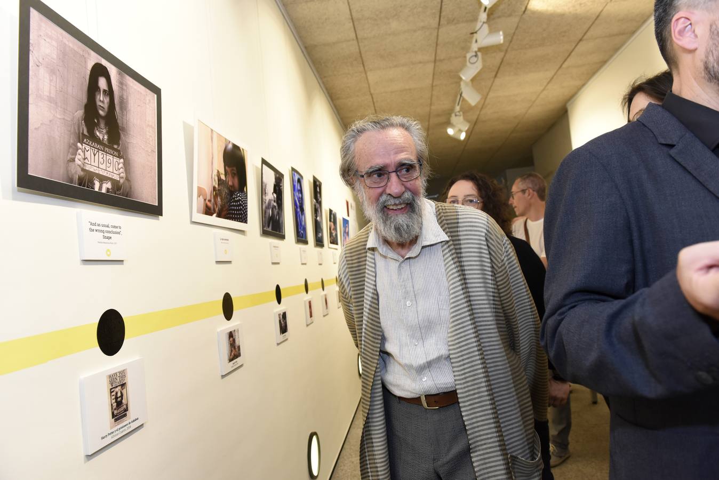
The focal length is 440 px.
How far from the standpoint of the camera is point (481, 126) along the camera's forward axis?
26.7 ft

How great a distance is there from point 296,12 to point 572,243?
12.3 ft

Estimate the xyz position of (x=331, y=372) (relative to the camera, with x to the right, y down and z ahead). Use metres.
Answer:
(-0.25, 1.16, 3.86)

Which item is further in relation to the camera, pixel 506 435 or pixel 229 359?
pixel 229 359

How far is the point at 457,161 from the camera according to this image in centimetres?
1098

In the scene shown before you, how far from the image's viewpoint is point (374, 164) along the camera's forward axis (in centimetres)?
177

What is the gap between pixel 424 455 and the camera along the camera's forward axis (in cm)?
155

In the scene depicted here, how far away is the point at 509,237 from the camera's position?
7.90ft

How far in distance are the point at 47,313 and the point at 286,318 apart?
1.80 m

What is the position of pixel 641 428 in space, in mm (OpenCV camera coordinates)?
(516, 345, 805)

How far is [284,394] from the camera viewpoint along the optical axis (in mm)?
2531

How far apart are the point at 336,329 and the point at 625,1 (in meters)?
4.29

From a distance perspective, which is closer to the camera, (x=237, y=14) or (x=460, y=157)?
(x=237, y=14)

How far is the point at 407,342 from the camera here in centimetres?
164

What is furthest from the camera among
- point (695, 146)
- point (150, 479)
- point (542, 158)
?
point (542, 158)

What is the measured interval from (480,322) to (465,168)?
10574 millimetres

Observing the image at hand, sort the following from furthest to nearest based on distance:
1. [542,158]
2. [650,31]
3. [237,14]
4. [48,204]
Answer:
[542,158], [650,31], [237,14], [48,204]

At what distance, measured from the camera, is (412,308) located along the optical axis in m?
1.64

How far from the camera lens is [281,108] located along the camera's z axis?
3242 mm

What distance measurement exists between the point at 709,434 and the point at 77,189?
1.40 metres

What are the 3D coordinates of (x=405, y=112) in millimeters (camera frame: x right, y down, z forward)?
(722, -2014, 6957)

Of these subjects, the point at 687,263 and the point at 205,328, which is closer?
the point at 687,263

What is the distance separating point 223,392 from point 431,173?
1.36 metres
